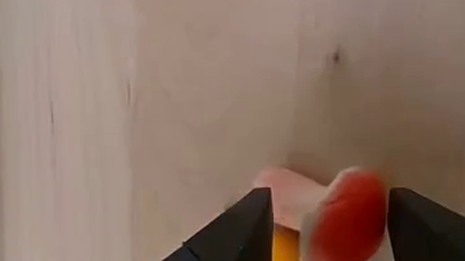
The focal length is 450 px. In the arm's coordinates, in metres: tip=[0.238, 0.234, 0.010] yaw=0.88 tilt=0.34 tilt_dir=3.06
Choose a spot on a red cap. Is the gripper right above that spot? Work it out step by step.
Red cap: pixel (365, 213)
Spot straight below the gripper: (338, 212)
Error right in the image ≈ 0.006 m
Error up in the image ≈ 0.000 m
Image right, in the arm's axes = (cos(yaw), sin(yaw)) = (cos(0.88), sin(0.88)) = (0.637, 0.771)
Image up, in the arm's axes = (-sin(yaw), cos(yaw)) = (-0.771, 0.637)
Move = error right * image right + error up * image up = 0.006 * (0.637, 0.771) + 0.000 * (-0.771, 0.637) = (0.004, 0.005) m
New position = tip + move = (0.238, 0.234) + (0.004, 0.005) = (0.242, 0.239) m
Distance to move = sqrt(0.004^2 + 0.005^2) = 0.006 m
Lined up (within 0.02 m)? 0.006 < 0.02, so yes
